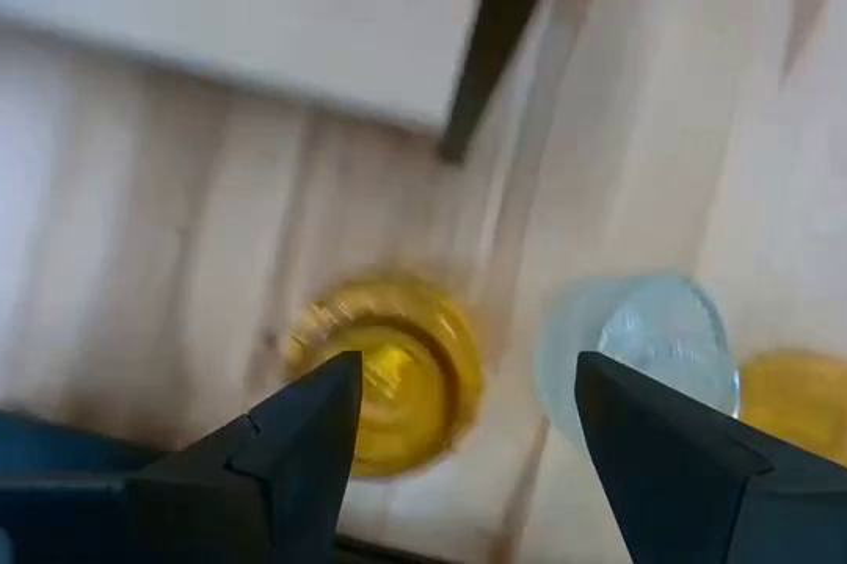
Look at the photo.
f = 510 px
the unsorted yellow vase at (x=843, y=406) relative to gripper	5 inches right, 2 inches down, 2 inches forward
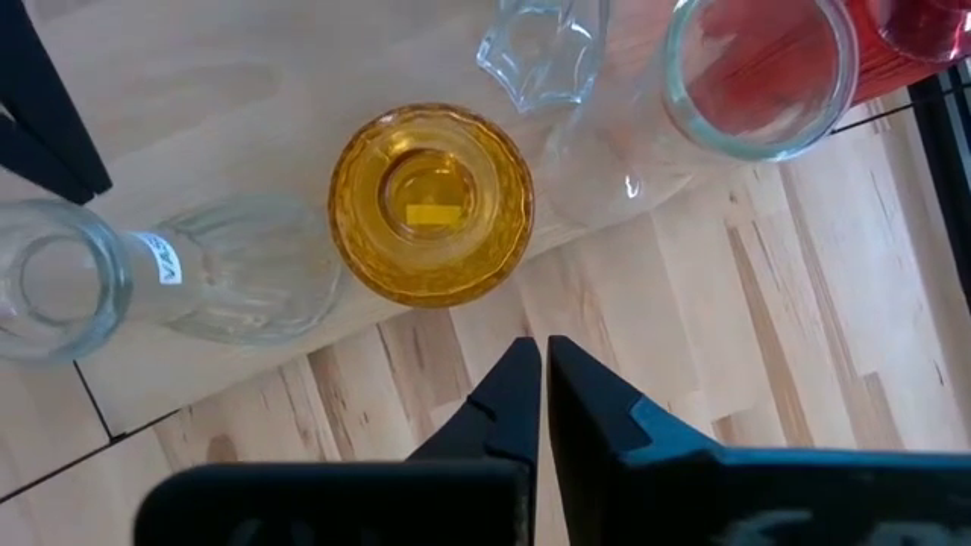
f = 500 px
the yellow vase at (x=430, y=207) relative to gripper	1 inch left, 1 inch up, 2 inches forward
